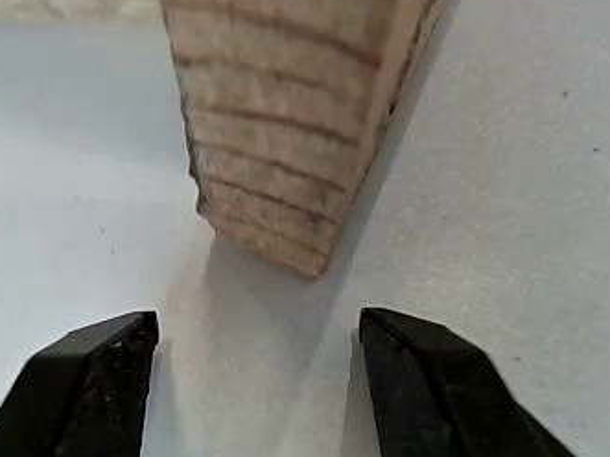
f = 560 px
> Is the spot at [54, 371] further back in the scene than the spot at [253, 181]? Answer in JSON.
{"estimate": false}
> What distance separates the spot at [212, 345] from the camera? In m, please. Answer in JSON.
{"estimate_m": 0.104}
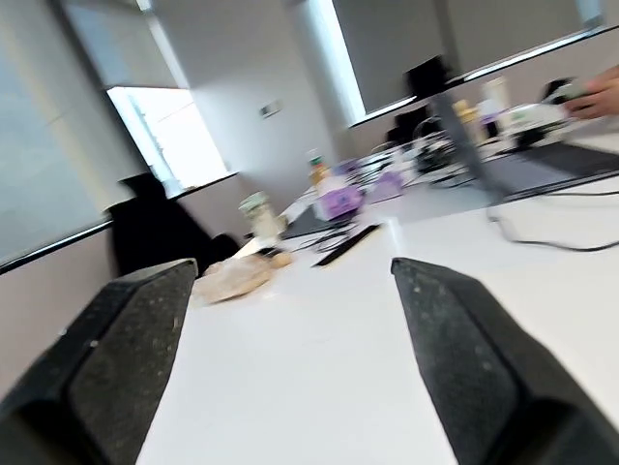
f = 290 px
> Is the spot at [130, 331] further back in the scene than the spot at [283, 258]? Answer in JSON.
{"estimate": false}
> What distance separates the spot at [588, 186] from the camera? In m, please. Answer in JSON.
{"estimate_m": 0.509}
